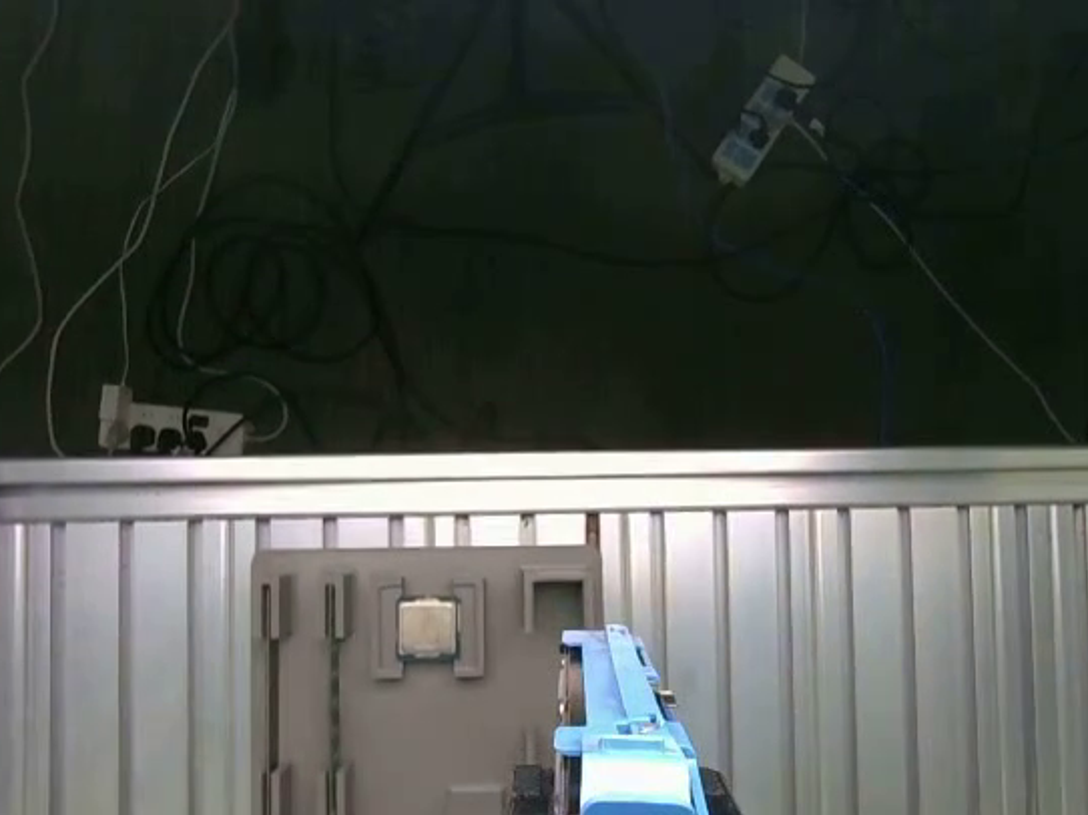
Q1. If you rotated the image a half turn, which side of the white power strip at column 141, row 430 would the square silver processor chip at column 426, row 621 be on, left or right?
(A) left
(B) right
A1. (A)

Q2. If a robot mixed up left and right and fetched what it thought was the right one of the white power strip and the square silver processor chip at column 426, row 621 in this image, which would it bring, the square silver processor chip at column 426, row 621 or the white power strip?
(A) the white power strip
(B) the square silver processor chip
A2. (A)

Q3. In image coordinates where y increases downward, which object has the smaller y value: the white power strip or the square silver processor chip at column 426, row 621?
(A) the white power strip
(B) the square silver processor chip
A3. (A)

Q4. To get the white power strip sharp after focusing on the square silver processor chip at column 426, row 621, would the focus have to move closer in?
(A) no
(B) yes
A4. (A)

